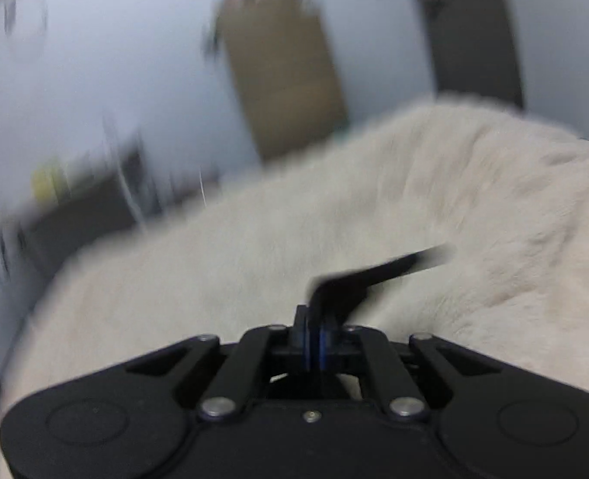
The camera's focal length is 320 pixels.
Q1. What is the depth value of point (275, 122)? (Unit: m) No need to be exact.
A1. It's roughly 1.15 m from the lens.

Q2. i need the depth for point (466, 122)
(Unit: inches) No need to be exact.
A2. Approximately 19 in.

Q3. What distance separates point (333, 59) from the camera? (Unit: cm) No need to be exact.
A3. I'd estimate 105 cm.

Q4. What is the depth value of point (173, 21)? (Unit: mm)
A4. Looks like 1186 mm.

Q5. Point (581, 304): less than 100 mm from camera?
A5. no

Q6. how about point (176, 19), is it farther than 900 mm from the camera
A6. yes

